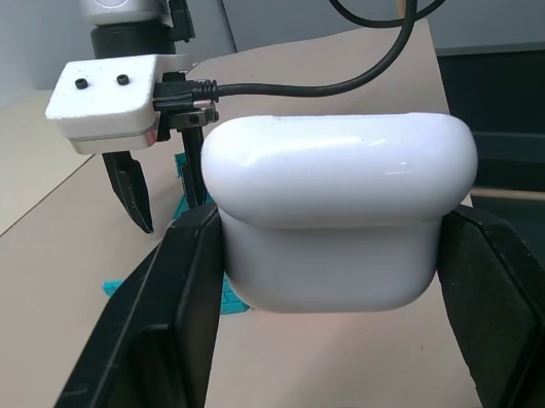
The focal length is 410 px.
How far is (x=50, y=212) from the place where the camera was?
373 millimetres

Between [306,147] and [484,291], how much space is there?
41mm

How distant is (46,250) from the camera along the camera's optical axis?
1.057ft

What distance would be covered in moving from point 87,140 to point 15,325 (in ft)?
0.47

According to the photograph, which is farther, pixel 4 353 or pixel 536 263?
pixel 4 353

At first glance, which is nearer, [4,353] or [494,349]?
[494,349]

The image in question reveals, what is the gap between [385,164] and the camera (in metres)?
0.07

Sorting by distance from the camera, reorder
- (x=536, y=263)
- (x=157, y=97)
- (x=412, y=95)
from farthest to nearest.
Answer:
(x=412, y=95) → (x=157, y=97) → (x=536, y=263)

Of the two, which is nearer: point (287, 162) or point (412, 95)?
point (287, 162)

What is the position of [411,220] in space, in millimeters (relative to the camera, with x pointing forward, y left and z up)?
(77, -27, -3)

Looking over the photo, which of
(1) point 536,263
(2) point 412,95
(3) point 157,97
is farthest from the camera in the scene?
(2) point 412,95

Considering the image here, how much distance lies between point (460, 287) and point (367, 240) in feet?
0.07

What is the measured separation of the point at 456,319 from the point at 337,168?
0.04m

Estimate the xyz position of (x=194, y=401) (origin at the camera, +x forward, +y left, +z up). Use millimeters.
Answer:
(71, 13, -34)

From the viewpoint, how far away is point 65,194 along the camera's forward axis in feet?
1.29

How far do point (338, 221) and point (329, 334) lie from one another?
13.3 centimetres

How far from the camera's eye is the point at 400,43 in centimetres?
24.7

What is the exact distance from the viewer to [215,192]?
75 mm

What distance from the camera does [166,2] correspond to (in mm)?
245

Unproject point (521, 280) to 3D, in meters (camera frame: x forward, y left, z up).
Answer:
(0.063, -0.040, -0.012)

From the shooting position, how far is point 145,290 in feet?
0.22

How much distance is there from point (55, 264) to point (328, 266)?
27.6cm

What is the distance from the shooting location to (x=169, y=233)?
80mm
